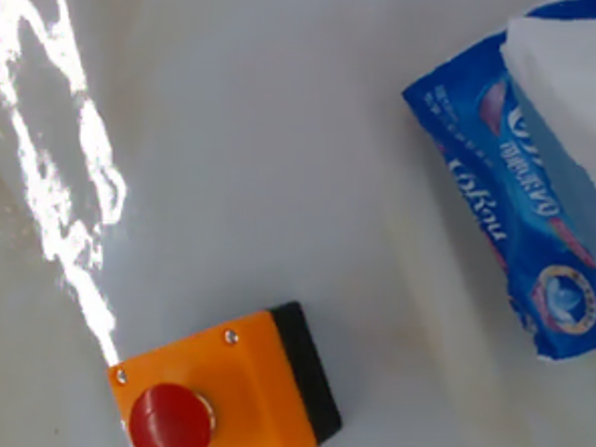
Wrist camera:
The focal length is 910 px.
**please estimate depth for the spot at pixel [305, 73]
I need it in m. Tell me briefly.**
Approximately 0.455 meters.

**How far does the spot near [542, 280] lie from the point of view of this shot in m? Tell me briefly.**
0.366 meters from the camera.

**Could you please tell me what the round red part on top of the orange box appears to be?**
A red push button

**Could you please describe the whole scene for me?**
The camera looks down on a smooth, greyish surface with bright reflections on the left. An orange and black box with a red top part sits at the bottom, and a blue printed packet with something white on it lies at the right.

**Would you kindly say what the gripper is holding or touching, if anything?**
Nothing that can be seen

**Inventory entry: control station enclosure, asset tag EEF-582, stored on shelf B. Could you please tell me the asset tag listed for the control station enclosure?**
The asset tag listed is EEF-582.

